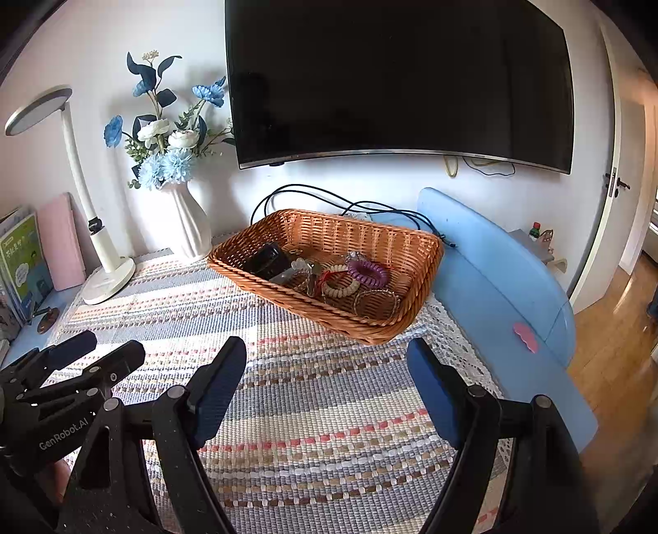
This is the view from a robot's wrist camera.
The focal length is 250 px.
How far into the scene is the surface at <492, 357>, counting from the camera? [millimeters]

approx. 231 mm

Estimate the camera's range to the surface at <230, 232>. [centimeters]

approx. 53.7 cm

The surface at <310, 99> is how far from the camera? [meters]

approx. 0.332 m

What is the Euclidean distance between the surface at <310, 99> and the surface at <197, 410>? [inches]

approx. 16.5 in

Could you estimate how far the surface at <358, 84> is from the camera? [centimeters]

approx. 32.7 cm

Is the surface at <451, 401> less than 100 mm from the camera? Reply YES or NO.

YES

